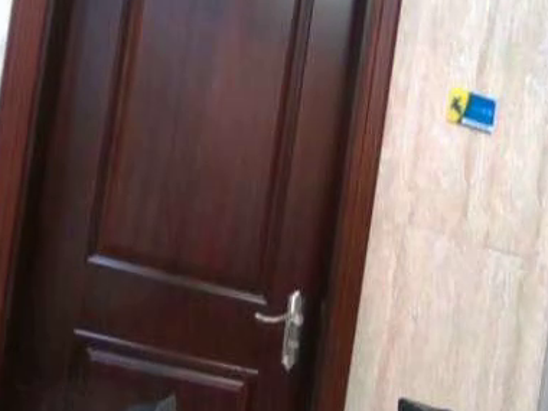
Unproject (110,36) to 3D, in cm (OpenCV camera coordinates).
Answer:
(-38.5, -29.4, 111.2)

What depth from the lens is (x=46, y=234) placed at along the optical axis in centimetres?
105.5

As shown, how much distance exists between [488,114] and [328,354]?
0.58 metres

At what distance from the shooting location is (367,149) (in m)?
1.09

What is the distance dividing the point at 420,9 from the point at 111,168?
777 mm

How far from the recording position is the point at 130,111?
3.644 feet

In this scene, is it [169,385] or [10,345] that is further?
[169,385]

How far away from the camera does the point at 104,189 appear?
108.7 centimetres

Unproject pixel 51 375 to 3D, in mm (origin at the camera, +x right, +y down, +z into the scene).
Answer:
(-515, 294, 1044)

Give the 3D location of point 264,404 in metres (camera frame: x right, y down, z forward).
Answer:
(-0.025, 0.368, 1.126)

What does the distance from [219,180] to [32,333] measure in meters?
0.51

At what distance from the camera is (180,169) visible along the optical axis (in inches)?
44.25

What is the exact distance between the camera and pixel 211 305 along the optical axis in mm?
1120

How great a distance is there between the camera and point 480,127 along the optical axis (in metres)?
1.15

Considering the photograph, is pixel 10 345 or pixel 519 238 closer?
pixel 10 345

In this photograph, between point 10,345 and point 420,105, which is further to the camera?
point 420,105

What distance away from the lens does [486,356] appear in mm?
1119

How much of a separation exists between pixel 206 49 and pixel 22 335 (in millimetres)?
655

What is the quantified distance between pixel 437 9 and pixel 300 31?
0.33 m

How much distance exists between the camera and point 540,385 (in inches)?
44.77

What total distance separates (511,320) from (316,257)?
486 millimetres
